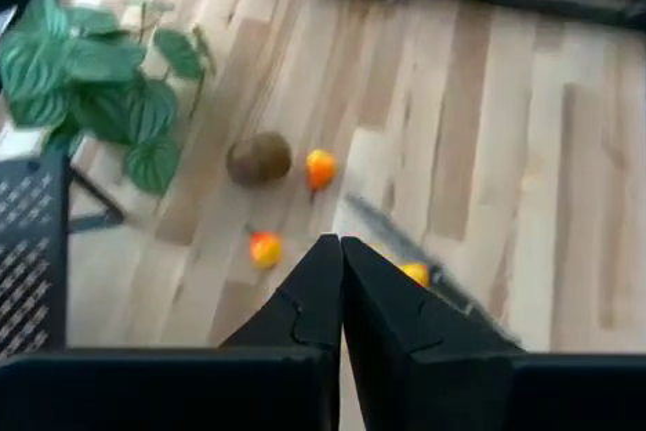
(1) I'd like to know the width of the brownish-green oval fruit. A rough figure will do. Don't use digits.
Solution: Six centimetres
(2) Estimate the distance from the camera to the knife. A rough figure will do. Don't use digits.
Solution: Forty-five centimetres
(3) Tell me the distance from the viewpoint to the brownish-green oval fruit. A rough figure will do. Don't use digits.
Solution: Forty-four centimetres
